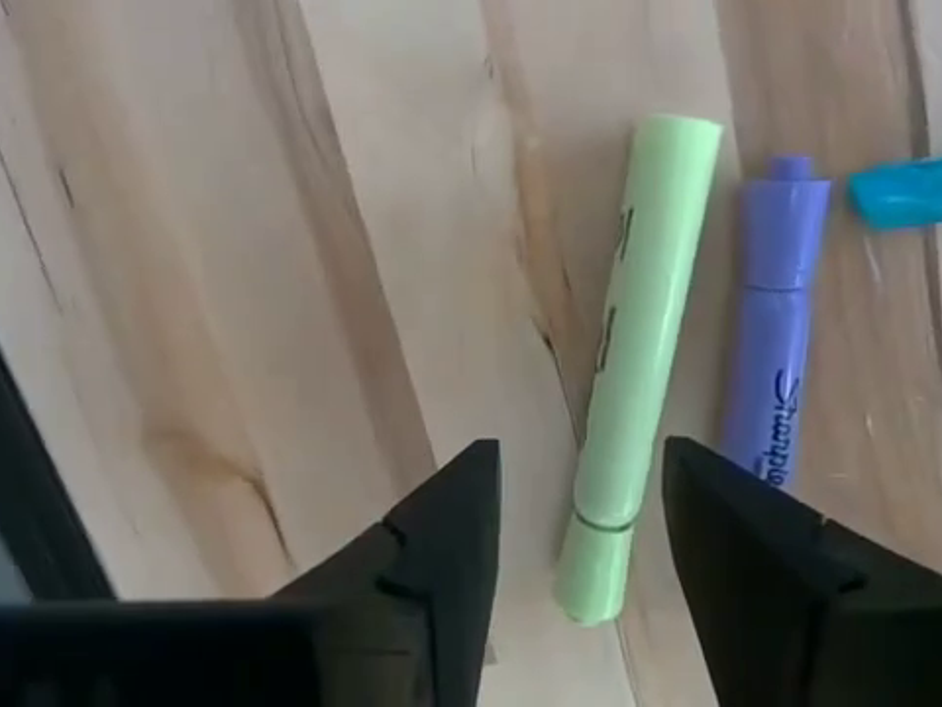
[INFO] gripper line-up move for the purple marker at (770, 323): right 0.04 m, up 0.01 m
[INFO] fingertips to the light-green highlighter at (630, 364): right 0.01 m, up 0.00 m, forward 0.04 m
